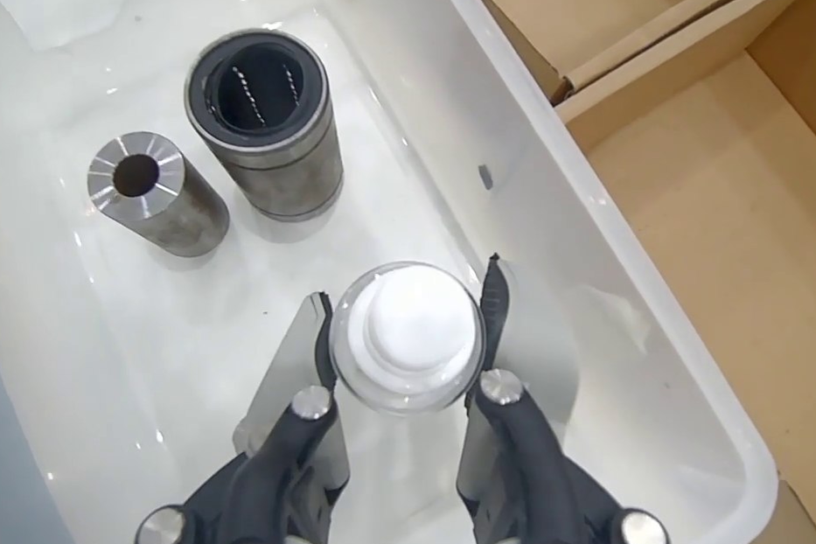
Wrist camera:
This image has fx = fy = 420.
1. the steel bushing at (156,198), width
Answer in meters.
approx. 0.036 meters
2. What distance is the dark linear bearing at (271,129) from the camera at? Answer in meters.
approx. 0.147 meters
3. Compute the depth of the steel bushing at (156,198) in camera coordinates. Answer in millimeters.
approx. 160 millimeters
